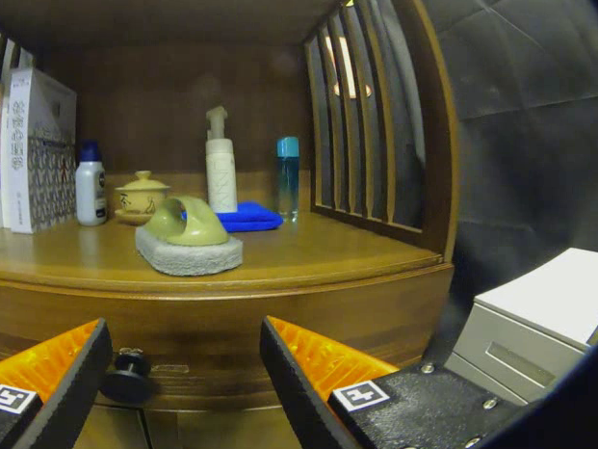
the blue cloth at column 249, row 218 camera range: 39.6 cm.
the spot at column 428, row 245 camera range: 28.8 cm.
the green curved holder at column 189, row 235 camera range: 21.8 cm.
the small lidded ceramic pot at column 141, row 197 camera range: 38.3 cm.
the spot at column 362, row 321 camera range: 24.0 cm.
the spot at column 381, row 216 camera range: 38.4 cm.
